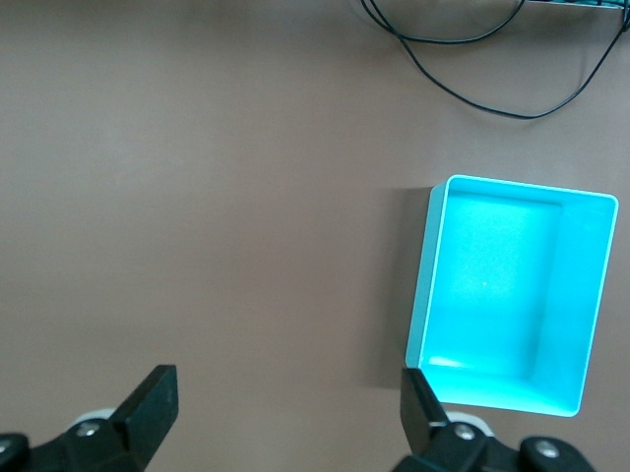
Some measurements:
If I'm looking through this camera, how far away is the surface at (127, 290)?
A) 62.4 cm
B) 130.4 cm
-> A) 62.4 cm
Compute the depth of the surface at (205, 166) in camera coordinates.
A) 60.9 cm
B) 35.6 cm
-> A) 60.9 cm
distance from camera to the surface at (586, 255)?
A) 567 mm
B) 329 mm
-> A) 567 mm
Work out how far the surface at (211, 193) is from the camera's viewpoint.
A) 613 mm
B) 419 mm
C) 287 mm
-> A) 613 mm
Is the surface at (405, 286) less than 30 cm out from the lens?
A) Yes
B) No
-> B) No
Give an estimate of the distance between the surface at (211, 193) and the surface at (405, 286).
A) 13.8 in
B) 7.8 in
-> A) 13.8 in
